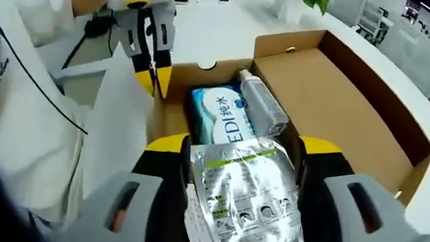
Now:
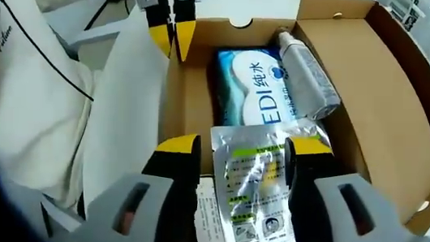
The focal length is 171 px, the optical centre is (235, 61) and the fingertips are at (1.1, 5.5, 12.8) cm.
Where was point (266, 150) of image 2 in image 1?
[232, 161]
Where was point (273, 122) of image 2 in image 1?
[236, 141]
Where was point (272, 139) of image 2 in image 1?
[236, 153]
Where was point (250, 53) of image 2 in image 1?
[216, 89]
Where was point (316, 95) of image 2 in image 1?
[267, 117]
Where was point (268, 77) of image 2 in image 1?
[232, 107]
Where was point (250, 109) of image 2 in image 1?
[218, 132]
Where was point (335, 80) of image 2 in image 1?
[284, 104]
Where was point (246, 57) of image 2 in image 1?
[213, 93]
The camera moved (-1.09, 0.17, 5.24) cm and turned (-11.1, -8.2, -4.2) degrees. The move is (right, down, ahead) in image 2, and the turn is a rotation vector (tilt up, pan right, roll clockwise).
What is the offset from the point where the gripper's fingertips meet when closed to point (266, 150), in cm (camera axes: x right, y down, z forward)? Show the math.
Same point in image 1: (232, 161)
Lens distortion: too large to triangulate
Estimated depth ≈ 12.6 cm
Right of the camera ≈ 2.5 cm
Down from the camera ≈ 7.4 cm
From the fingertips = (right, down, depth) - fingertips = (2.5, 7.4, 12.6) - (1.1, 5.5, 12.8) = (1.4, 1.9, -0.2) cm
Between the fingers? no
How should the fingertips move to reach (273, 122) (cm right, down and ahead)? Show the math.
Same point in image 1: (236, 141)
Lens distortion: too large to triangulate
Estimated depth ≈ 14.6 cm
Right of the camera ≈ 3.4 cm
Down from the camera ≈ 5.6 cm
From the fingertips = (right, down, depth) - fingertips = (3.4, 5.6, 14.6) - (1.1, 5.5, 12.8) = (2.3, 0.1, 1.8) cm
Between the fingers? no
